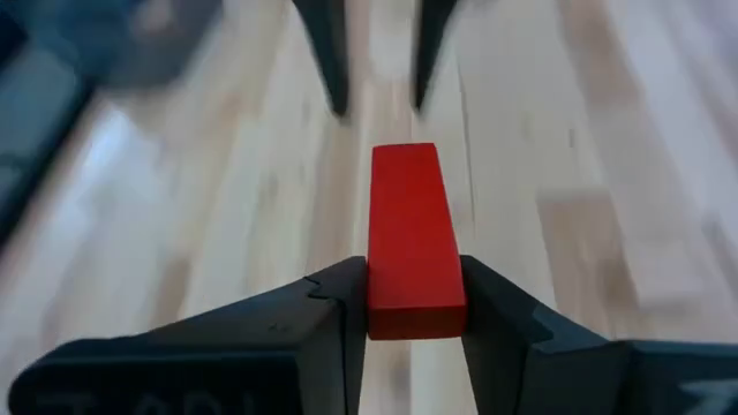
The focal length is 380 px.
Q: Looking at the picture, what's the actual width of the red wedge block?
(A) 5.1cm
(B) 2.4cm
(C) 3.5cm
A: B
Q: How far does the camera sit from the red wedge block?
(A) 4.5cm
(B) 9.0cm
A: B
